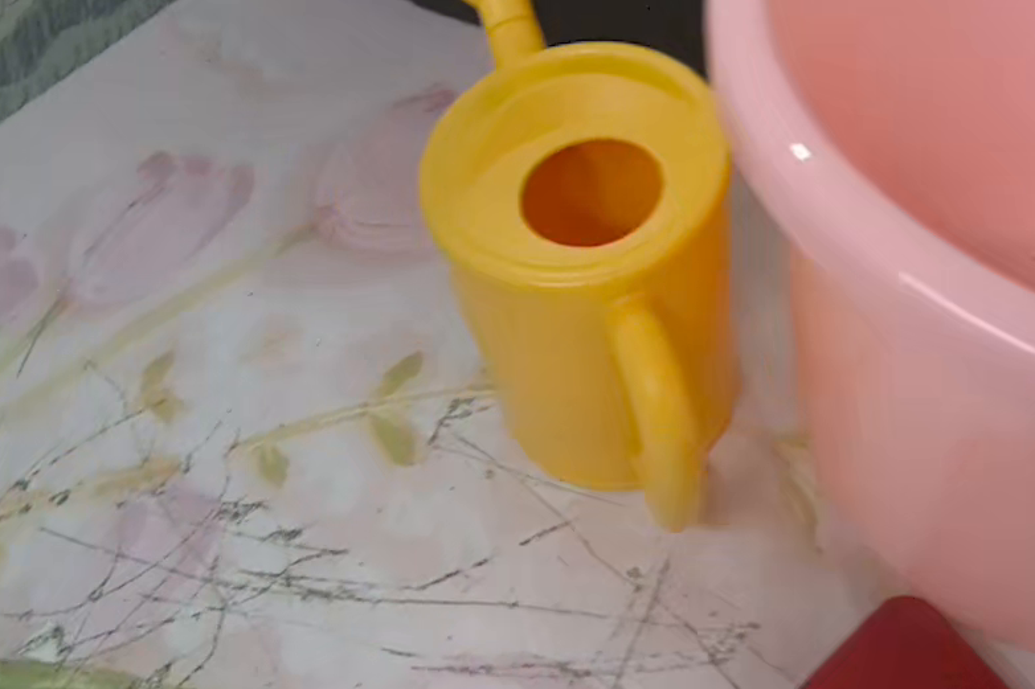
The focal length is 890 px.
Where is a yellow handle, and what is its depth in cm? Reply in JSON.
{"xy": [642, 348], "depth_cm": 23.8}
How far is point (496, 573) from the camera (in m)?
0.318
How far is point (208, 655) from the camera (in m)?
0.316
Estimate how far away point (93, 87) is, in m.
0.526
